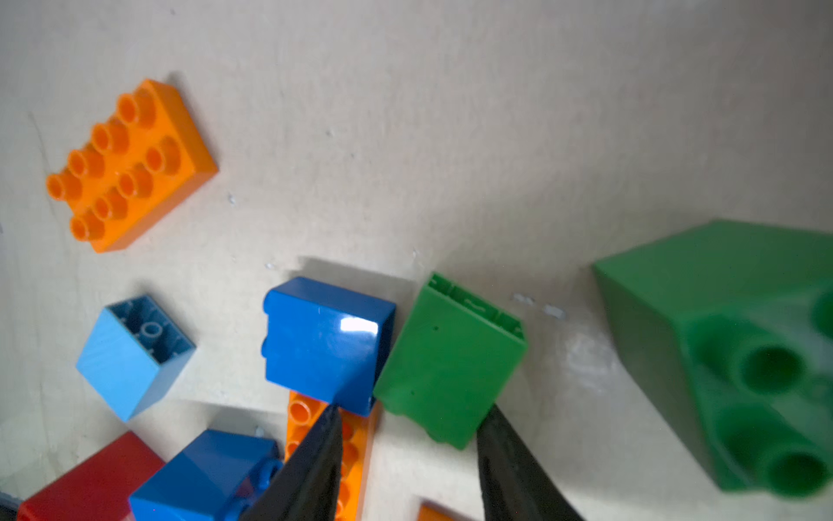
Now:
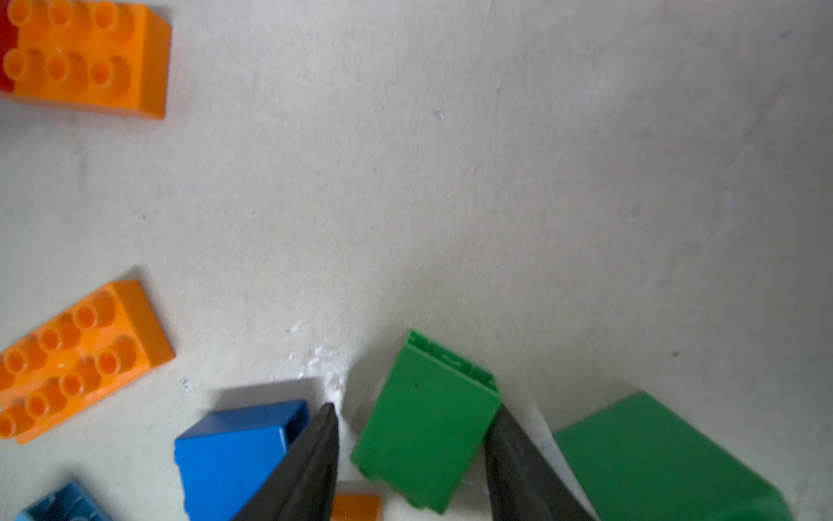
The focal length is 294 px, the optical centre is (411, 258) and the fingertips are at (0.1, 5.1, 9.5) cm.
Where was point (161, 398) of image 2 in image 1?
[210, 216]
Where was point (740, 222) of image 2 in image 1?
out of view
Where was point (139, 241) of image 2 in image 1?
[171, 40]
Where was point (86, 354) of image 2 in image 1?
[137, 156]
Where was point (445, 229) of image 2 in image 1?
out of view
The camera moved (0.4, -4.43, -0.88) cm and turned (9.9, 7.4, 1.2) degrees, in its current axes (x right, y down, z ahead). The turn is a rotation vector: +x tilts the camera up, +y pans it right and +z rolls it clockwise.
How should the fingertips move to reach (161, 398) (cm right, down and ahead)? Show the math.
In image 1: (210, 216)
Lens distortion: small, but non-square pixels can throw off triangulation
Depth by eye ~ 11.1 cm
Right of the camera ~ -9.5 cm
Down from the camera ~ 5.0 cm
Offset = (right, down, depth) - fingertips = (-9.5, 5.0, 11.1) - (0.1, 5.1, 9.5) = (-9.6, -0.1, 1.6) cm
Between the fingers? no
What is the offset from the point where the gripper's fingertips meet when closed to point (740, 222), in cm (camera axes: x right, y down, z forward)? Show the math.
In image 1: out of view, so can't triangulate
Depth by eye ~ 8.6 cm
Right of the camera = (x - centre x) * depth / focal length = (740 - 411) * 8.6 / 294 = 9.6 cm
Down from the camera = (y - centre y) * depth / focal length = (222 - 258) * 8.6 / 294 = -1.1 cm
Offset = (right, down, depth) - fingertips = (9.6, -1.1, 8.6) - (0.1, 5.1, 9.5) = (9.5, -6.2, -0.9) cm
Between the fingers? no
